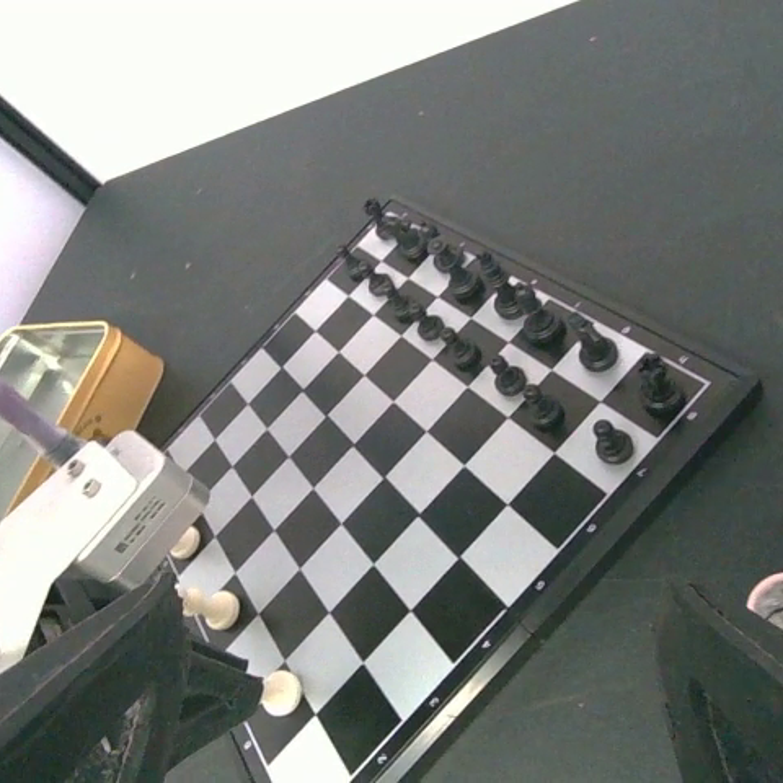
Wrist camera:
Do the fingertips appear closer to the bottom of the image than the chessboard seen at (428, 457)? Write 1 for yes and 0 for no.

1

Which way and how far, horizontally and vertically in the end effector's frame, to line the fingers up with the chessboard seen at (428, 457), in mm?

right 7 millimetres / down 97 millimetres

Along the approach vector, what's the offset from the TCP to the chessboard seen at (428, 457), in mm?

203 millimetres

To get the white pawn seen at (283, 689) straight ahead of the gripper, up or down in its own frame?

down

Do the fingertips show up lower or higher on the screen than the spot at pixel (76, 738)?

higher

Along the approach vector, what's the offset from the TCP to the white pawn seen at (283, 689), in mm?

130 millimetres

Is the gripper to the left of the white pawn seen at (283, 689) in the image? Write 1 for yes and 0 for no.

0

